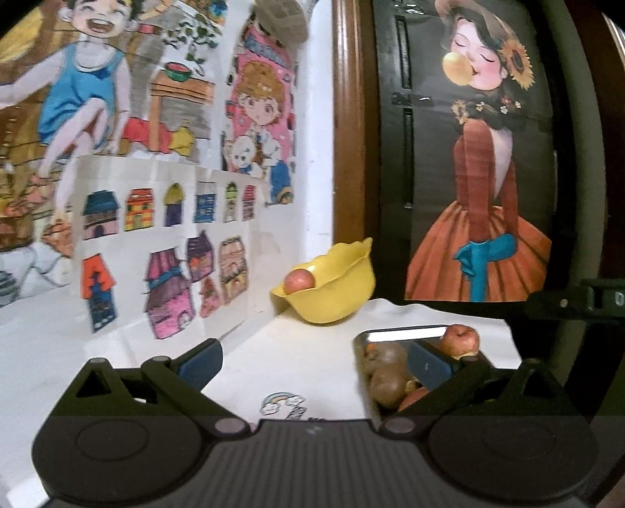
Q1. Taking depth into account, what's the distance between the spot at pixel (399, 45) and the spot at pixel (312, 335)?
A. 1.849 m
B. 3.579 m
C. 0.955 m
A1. C

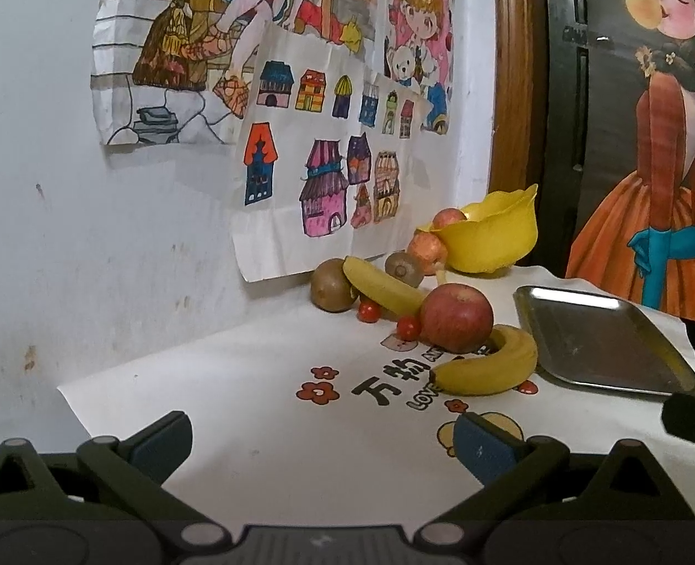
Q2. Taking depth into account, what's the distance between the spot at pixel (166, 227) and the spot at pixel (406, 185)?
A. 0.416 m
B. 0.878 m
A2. A

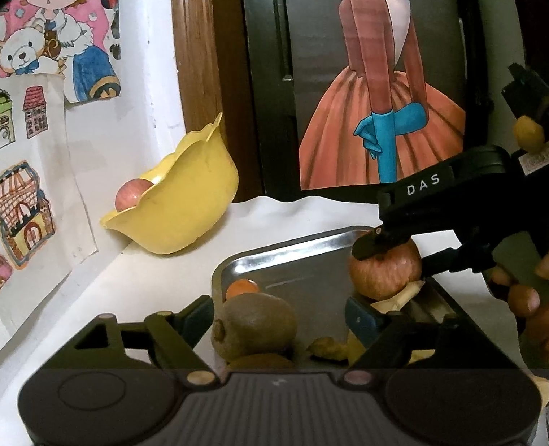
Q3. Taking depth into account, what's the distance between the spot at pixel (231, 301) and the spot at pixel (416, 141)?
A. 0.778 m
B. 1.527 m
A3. A

